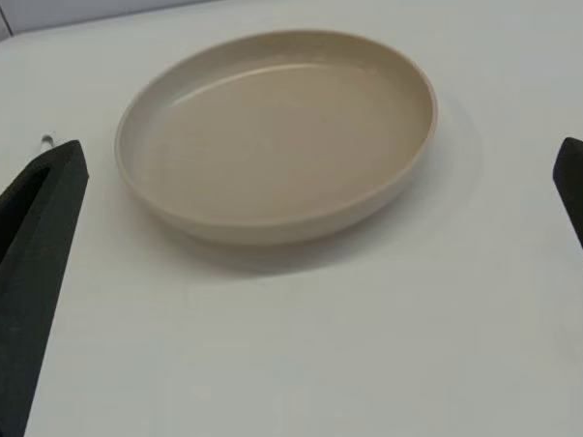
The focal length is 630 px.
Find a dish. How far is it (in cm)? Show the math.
Position in the image: (277, 130)
Edges: (116, 159), (436, 119)
Span in pixels = √((436 - 116)² + (159 - 119)²) = 322 px
Actual span ≈ 20.6 cm
Depth = focal length · actual span / span in pixels = 630 · 20.6 / 322 = 40.3 cm
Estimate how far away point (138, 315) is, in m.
0.347
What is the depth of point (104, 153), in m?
0.464
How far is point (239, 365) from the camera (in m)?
0.314
